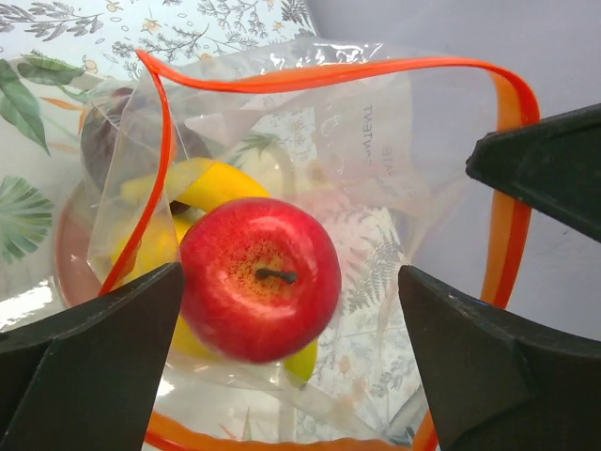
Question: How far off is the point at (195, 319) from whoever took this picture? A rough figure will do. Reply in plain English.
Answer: 156 millimeters, roughly.

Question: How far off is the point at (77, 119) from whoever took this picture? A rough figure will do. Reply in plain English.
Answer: 328 millimeters, roughly.

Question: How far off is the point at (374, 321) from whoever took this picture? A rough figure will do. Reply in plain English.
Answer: 510 millimeters, roughly.

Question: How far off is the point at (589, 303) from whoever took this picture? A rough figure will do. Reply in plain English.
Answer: 477 millimeters, roughly.

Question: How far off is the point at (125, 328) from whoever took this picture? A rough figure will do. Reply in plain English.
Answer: 100 millimeters, roughly.

